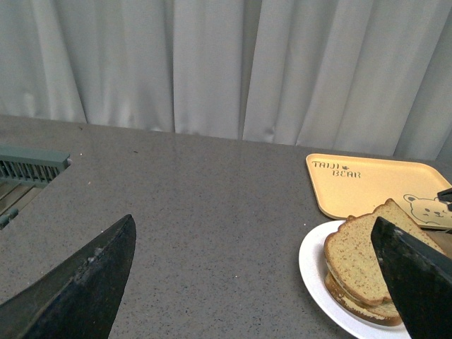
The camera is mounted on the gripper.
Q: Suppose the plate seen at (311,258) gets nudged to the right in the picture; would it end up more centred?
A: No.
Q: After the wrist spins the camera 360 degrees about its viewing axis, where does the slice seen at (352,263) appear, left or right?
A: Right.
